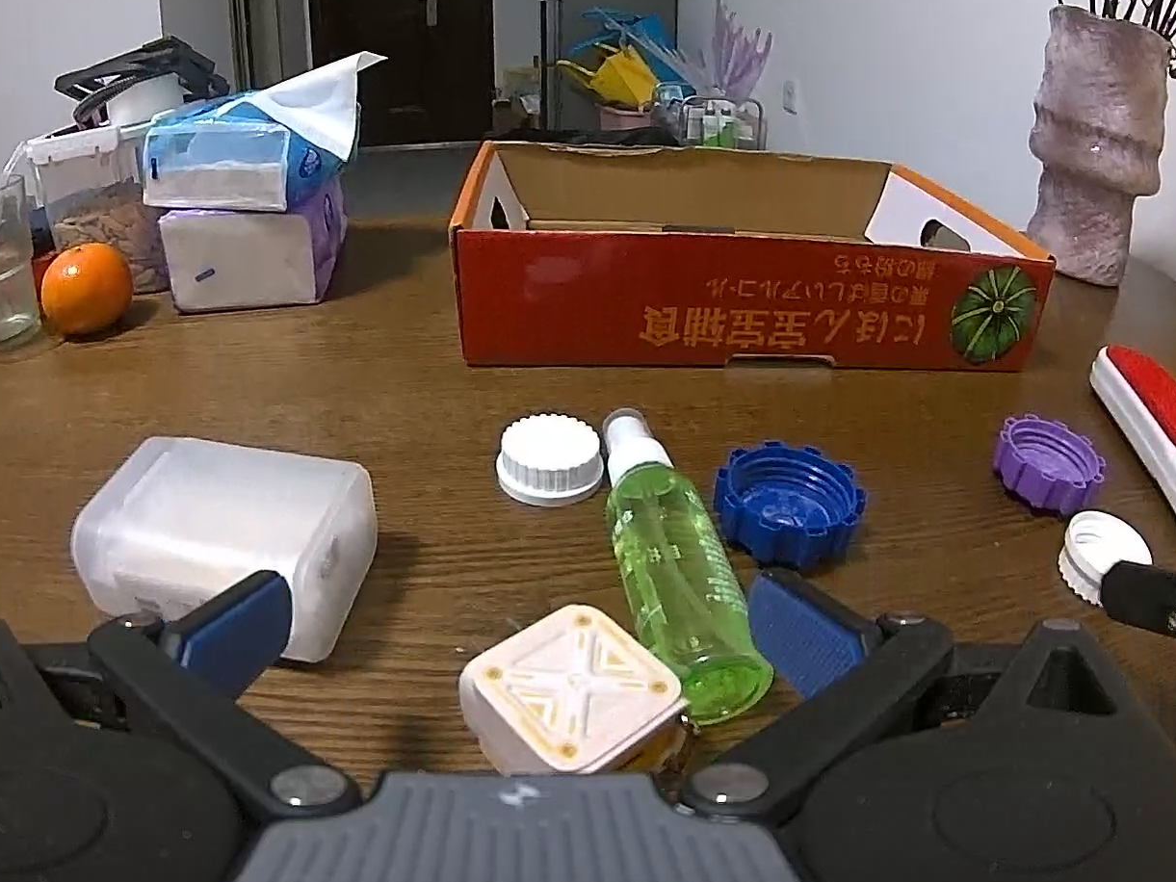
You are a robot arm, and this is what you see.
Ignore everything else; how wide is the green spray bottle?
Looks like 3.1 cm.
Which is closer: the cream square block, the green spray bottle?
The cream square block is the nearer one.
What distance is there between the cream square block at (574, 688) and the green spray bottle at (677, 576)?
Straight line: 5.0 cm.
